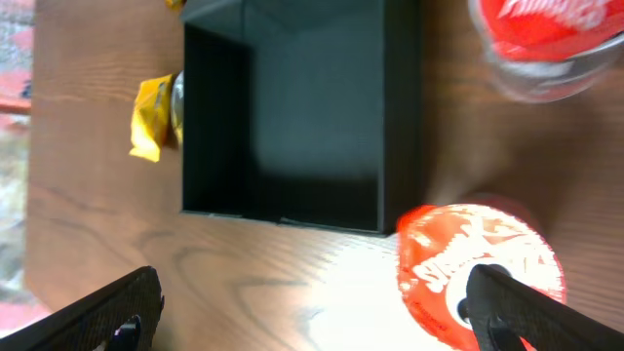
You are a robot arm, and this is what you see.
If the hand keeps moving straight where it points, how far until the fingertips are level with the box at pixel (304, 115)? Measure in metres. 0.233 metres
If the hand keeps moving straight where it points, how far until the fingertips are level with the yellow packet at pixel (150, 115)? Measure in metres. 0.327 metres
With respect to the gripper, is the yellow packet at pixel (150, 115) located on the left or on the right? Left
